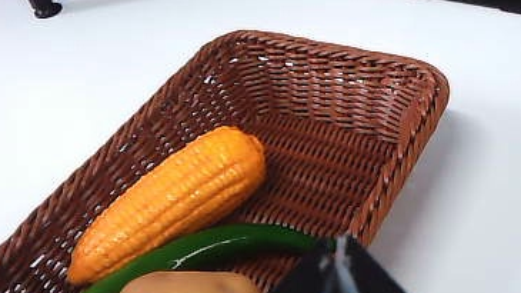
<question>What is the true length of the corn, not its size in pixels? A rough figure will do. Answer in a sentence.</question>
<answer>Physically, the corn is about 5 inches in length.</answer>
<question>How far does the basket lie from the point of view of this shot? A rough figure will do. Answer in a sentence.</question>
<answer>The camera is separated from the basket by 19 inches.</answer>
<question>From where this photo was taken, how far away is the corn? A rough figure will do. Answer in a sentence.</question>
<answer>The distance from the camera to the corn is 15 inches.</answer>
